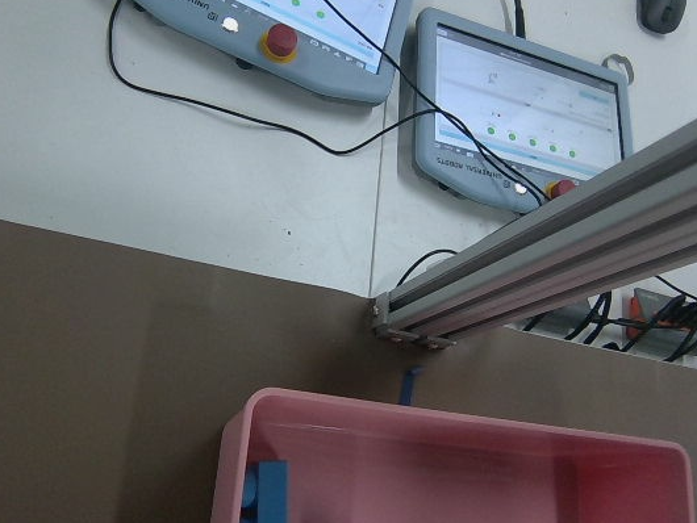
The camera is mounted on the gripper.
how far away is point column 133, row 316 from the camera in this shot
[m]
0.416 meters
how far away is point column 589, row 419 from the camera in this shot
[m]
0.537 meters
how far away is point column 420, row 68 from the camera in this shot
[m]
0.685 meters
how far away is point column 236, row 323 from the camera in this shot
[m]
0.440 meters
how far away is point column 136, row 245 from the camera in this shot
[m]
0.536 meters
how far away is point column 549, row 421 from the camera in this shot
[m]
0.520 meters
